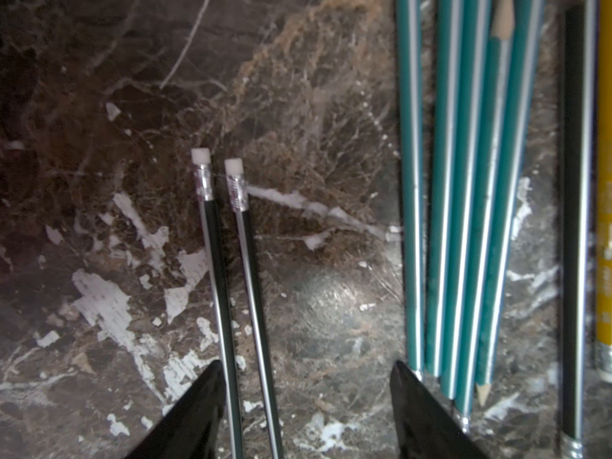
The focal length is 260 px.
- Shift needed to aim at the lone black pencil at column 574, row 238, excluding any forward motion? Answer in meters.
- Right 0.102 m, then up 0.041 m
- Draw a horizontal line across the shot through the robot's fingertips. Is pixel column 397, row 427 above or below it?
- Below
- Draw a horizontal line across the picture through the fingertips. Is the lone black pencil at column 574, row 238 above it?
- Yes
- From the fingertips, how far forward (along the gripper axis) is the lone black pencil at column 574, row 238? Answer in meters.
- 0.023 m
